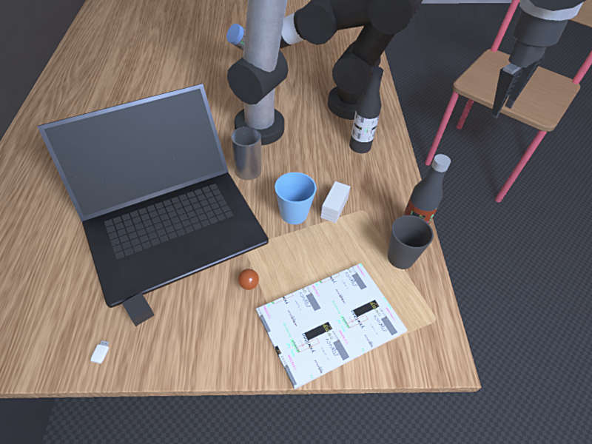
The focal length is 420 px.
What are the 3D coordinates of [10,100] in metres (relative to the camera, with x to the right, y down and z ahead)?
(-0.771, -0.329, 1.129)

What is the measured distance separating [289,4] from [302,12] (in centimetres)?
66.3

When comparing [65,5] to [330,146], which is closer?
[330,146]

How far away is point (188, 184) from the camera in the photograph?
3.298 ft

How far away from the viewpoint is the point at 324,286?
33.66 inches

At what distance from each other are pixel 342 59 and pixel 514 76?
19.84 inches

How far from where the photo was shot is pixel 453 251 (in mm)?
1811

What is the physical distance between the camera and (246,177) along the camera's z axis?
103.5cm

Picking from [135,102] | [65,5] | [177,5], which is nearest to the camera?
[135,102]

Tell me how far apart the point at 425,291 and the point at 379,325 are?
0.461ft

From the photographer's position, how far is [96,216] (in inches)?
36.87

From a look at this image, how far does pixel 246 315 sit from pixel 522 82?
2.160 feet

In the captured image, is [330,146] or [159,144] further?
[330,146]

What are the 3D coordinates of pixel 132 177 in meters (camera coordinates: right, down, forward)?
(-0.371, -0.100, 0.946)

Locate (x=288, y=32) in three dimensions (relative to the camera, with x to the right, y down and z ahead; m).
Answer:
(-0.019, -0.510, 1.122)

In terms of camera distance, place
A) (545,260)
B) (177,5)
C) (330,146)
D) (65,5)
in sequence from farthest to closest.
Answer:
(545,260) > (177,5) > (65,5) > (330,146)

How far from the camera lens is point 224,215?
37.59 inches

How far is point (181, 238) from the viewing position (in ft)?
2.99

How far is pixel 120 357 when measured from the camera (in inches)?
29.93

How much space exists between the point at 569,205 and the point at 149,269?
6.549 ft

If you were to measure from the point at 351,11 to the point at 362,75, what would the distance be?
156 millimetres

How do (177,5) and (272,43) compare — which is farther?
(177,5)

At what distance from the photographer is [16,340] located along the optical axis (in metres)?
0.77
